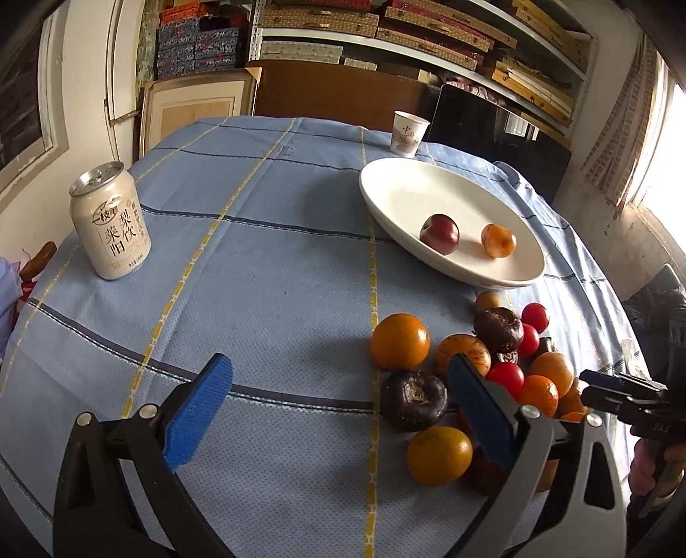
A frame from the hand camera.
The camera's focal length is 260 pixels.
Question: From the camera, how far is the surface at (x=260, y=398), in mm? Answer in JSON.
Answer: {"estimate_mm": 146}

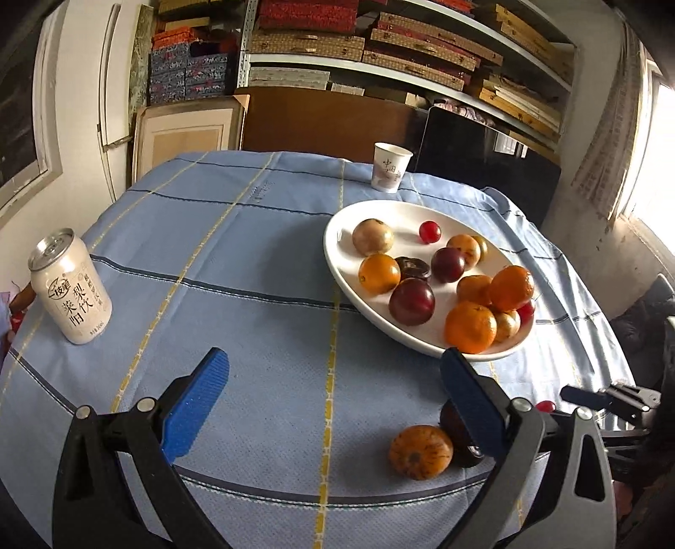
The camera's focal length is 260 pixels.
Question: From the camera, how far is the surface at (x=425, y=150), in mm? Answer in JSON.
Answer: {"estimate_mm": 1093}

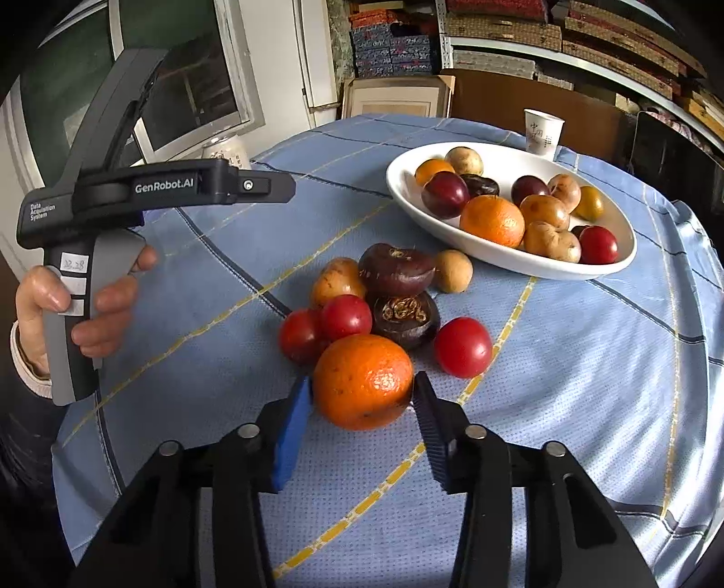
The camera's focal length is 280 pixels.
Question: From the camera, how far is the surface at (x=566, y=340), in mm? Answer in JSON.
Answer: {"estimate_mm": 146}

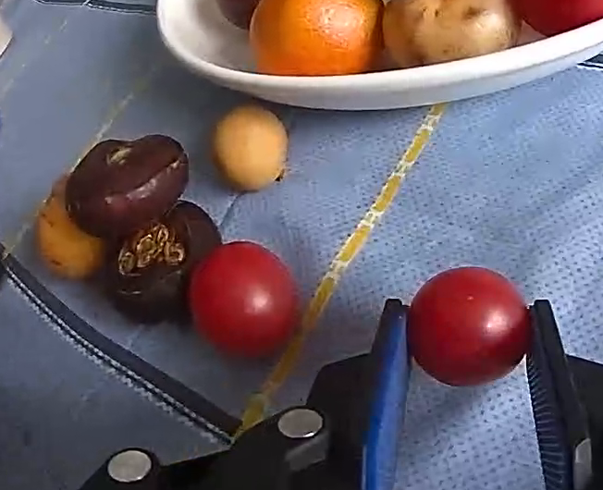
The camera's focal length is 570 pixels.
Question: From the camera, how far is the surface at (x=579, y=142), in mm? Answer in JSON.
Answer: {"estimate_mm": 162}

